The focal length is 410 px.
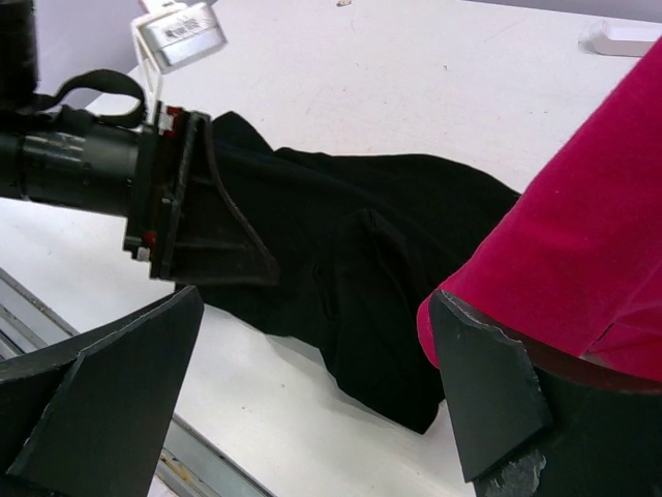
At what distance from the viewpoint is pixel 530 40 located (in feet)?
1.79

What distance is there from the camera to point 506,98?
49.5 centimetres

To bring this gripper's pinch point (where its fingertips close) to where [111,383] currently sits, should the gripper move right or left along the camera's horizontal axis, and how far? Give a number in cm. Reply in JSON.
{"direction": "left", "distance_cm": 4.3}

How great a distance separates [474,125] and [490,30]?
203mm

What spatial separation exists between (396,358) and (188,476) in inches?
7.66

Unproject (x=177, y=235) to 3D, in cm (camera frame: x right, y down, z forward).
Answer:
(-8.8, -1.1, 23.2)

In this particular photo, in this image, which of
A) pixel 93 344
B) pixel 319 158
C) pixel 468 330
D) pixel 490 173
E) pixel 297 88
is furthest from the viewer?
pixel 297 88

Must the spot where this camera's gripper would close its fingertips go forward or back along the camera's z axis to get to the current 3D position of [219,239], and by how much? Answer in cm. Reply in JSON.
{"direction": "forward", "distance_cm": 9.7}

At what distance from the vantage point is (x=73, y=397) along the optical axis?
7.7 centimetres

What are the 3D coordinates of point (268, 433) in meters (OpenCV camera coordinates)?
(-0.052, 0.147, 0.332)

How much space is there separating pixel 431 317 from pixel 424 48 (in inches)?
21.45

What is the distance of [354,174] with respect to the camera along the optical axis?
0.45m

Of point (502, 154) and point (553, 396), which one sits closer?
point (553, 396)

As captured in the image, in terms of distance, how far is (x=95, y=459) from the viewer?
84mm

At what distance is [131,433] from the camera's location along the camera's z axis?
0.328ft

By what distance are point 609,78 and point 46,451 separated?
0.62 metres

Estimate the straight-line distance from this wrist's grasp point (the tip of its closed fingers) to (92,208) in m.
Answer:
0.16

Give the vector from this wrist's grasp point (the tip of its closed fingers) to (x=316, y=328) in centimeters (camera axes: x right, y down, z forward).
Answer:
(-0.7, 4.8, 20.4)

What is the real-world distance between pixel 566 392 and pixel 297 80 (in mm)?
603

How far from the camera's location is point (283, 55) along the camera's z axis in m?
0.64

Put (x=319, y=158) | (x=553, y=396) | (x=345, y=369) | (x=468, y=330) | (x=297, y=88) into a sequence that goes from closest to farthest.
1. (x=553, y=396)
2. (x=468, y=330)
3. (x=345, y=369)
4. (x=319, y=158)
5. (x=297, y=88)

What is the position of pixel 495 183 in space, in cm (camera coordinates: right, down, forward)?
(16.8, -7.2, 41.1)

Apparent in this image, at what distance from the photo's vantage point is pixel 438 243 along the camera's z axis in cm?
37.5

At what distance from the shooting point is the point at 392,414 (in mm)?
309

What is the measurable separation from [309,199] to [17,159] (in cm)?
25.5

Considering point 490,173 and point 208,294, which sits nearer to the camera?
point 208,294

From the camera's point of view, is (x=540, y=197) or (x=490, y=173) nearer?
(x=540, y=197)
